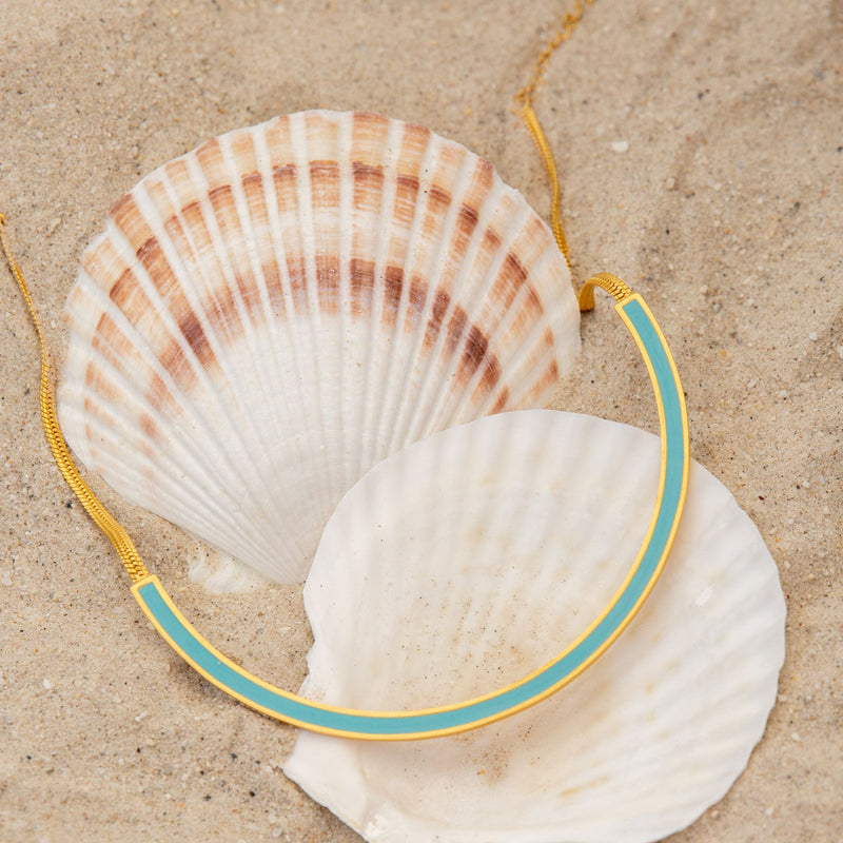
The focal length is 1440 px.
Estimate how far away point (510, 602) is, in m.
0.24
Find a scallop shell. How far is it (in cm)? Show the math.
Pixel: (304, 322)
Edges: (67, 432), (535, 217)
Span in pixels = sqrt((535 - 67)^2 + (432 - 217)^2) = 515 px
Real span: about 8.7 cm
Distance = focal length * real span / span in pixels = 1440 * 8.7 / 515 = 24.3 cm
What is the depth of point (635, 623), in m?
0.23
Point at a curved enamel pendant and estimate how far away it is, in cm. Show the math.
Pixel: (541, 675)
Edges: (275, 718), (688, 456)
Span in pixels = sqrt((688 - 275)^2 + (718 - 456)^2) = 489 px
Real span: about 7.7 cm
Distance = focal length * real span / span in pixels = 1440 * 7.7 / 489 = 22.7 cm
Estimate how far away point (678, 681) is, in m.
0.23
